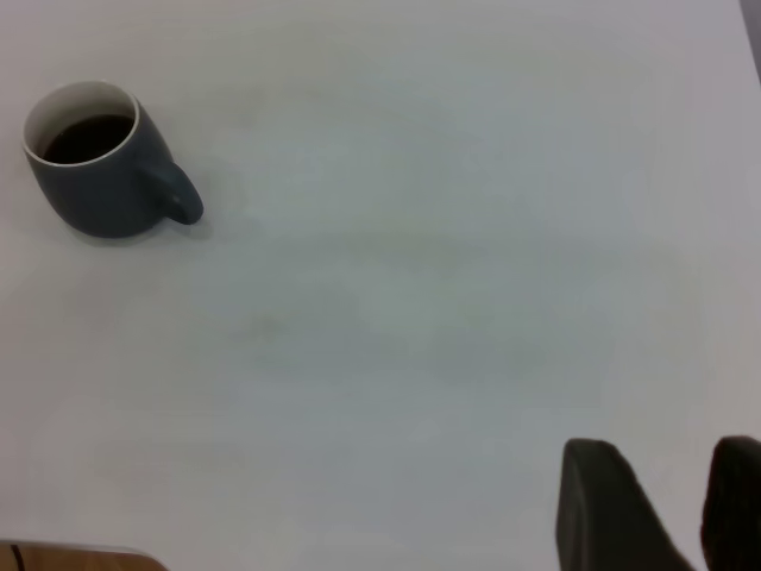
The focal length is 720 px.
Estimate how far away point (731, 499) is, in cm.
11.9
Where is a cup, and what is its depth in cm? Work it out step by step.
Position in the image: (107, 173)
Opposite edges: (51, 203), (159, 134)
Size in pixels = √((159 − 51)² + (203 − 134)²) = 128 px
True size ≈ 9.4 cm
Distance from the camera = focal length × true size / size in pixels = 720 × 9.4 / 128 = 52.9 cm
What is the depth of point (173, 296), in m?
0.54
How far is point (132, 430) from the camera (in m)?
0.49
